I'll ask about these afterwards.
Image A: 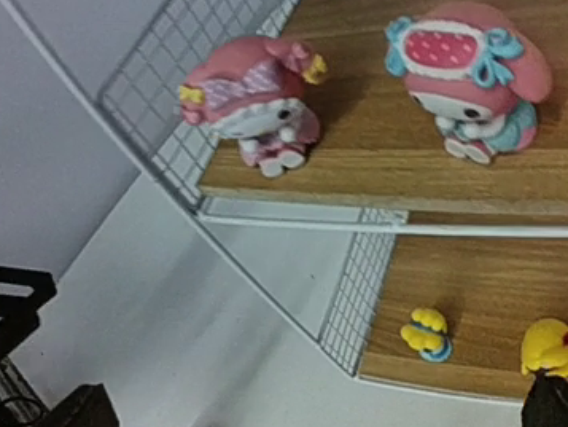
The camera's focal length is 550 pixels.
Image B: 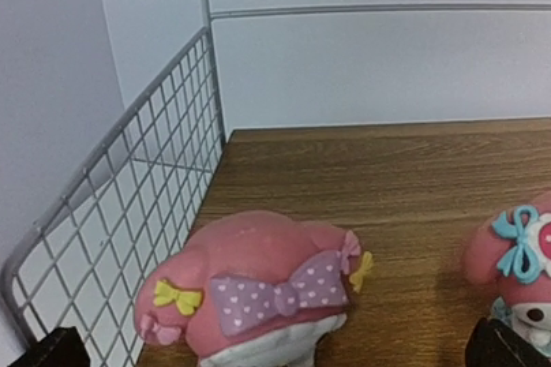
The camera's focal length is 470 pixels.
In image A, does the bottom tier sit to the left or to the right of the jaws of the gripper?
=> right
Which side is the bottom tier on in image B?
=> right
